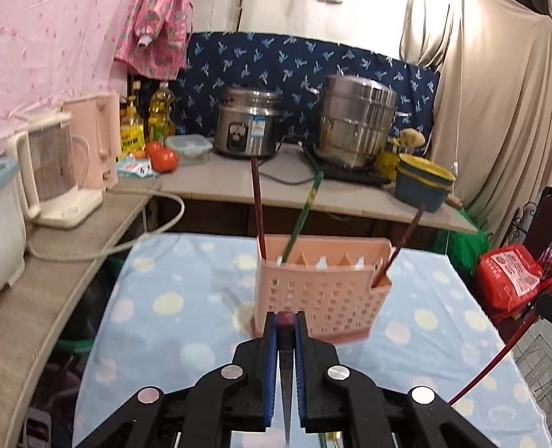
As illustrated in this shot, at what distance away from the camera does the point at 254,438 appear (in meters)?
0.234

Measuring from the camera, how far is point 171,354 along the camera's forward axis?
0.319 m

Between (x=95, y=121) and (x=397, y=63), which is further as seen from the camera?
(x=397, y=63)

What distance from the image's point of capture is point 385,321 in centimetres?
41.8

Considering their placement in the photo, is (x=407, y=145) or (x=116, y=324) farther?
(x=407, y=145)

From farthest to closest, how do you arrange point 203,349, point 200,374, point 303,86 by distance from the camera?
point 303,86, point 203,349, point 200,374

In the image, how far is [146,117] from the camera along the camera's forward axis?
94.3 centimetres

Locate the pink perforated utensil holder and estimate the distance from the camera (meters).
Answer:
[321, 298], 0.319 meters

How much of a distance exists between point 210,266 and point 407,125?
109.6 cm

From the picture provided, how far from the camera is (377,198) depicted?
852mm

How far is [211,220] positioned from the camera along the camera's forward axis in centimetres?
85.6

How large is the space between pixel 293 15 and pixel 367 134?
742 mm

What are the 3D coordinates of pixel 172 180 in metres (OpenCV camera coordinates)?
(-0.302, -0.131, 0.754)

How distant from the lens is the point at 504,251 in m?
0.937

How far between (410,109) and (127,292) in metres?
1.279

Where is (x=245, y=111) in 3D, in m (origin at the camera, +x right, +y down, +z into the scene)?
(-0.105, -0.393, 0.886)

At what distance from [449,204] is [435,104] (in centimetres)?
47.3

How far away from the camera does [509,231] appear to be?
1026 mm

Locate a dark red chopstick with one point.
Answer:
[285, 386]
